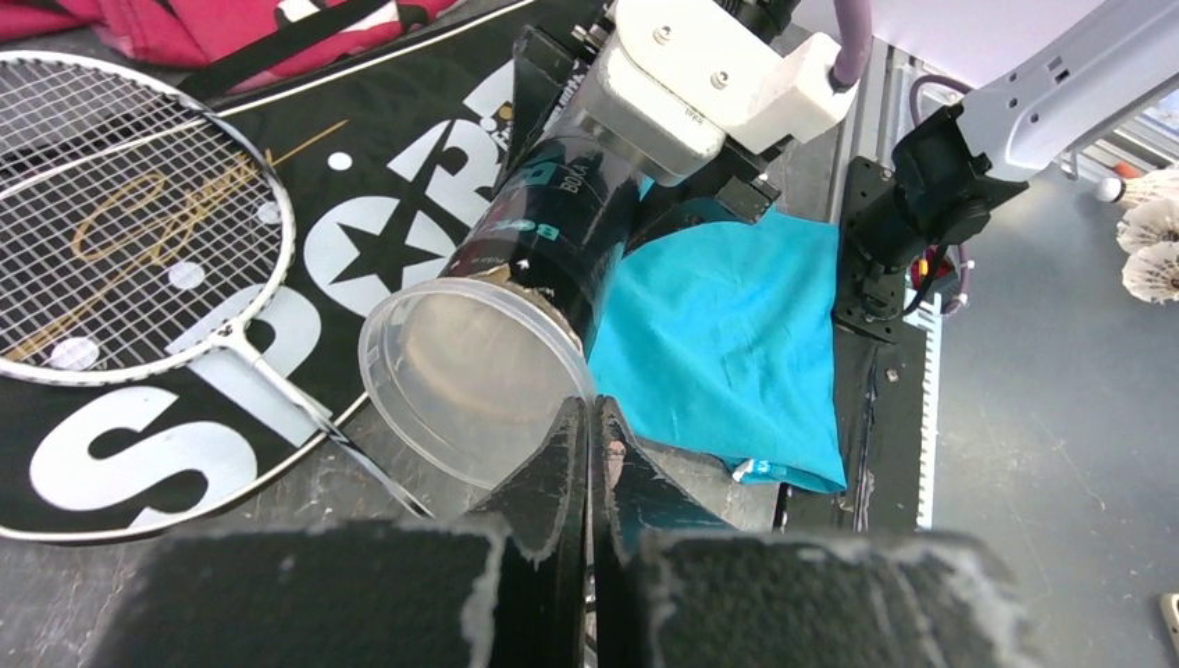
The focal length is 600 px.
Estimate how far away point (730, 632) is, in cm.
3.0
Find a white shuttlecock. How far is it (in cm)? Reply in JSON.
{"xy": [1151, 265], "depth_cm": 65.8}
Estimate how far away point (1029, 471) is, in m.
0.520
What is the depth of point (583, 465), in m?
0.100
